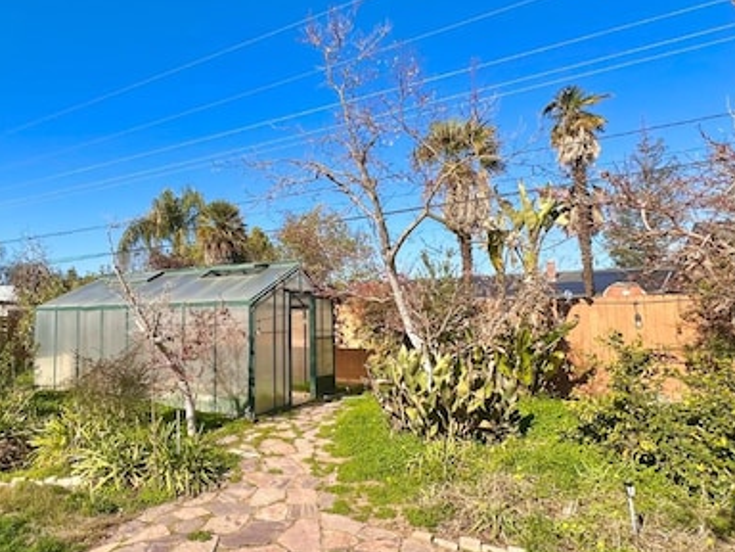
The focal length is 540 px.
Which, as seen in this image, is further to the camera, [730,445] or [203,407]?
[203,407]

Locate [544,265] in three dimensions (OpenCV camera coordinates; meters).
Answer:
(2.70, -0.16, 9.24)

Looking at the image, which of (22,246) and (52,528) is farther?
(22,246)

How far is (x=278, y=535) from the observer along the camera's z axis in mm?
4193

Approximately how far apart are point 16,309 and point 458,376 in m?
13.5

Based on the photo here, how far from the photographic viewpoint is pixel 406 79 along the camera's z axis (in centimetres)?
805

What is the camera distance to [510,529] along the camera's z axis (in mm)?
4279

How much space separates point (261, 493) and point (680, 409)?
4151 mm

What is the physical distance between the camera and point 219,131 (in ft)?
45.3

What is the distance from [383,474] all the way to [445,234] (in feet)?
20.2

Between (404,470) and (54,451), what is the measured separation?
12.8 feet

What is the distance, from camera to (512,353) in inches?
361

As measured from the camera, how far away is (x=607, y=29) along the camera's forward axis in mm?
9978

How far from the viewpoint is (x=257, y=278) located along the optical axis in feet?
32.2

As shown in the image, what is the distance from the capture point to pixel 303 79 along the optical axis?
35.2 ft

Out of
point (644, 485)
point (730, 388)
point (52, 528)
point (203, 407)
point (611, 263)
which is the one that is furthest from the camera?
point (611, 263)

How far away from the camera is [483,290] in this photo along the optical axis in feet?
35.1

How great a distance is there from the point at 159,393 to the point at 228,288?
8.49 feet

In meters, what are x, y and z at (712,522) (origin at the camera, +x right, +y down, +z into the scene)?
(2.48, 1.83, 4.49)

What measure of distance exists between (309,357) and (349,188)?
4058mm

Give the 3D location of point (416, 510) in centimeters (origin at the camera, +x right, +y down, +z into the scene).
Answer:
(37, 199, 468)

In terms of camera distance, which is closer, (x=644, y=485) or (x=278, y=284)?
(x=644, y=485)

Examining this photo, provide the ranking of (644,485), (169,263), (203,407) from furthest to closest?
(169,263), (203,407), (644,485)
